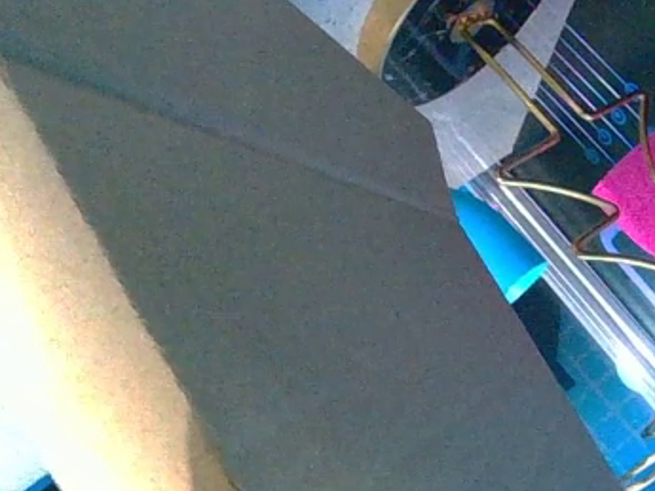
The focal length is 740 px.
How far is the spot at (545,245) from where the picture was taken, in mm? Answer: approx. 854 mm
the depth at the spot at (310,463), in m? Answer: approx. 0.103 m
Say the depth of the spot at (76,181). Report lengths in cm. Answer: approx. 9.9 cm
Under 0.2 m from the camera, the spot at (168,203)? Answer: yes
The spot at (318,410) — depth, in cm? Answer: approx. 11.2 cm
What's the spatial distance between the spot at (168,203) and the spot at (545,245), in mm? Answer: approx. 793 mm
